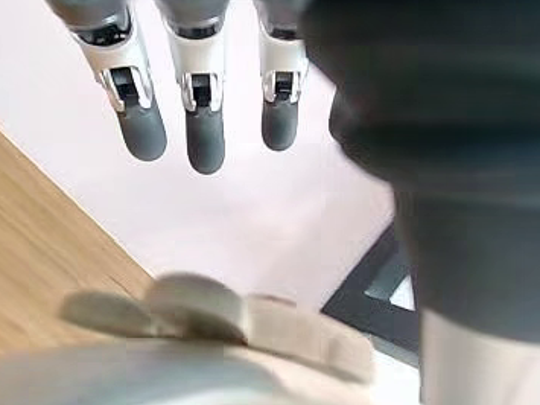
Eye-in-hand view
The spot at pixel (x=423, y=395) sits 8.4 cm from the camera.
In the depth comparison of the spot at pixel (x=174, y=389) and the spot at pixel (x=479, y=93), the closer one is the spot at pixel (x=479, y=93).
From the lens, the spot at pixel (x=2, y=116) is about 15.0 cm away.
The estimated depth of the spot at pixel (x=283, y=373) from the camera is 9.3 cm.
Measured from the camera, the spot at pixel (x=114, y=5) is 7.7 cm away.
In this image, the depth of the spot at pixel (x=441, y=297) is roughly 6.9 cm.
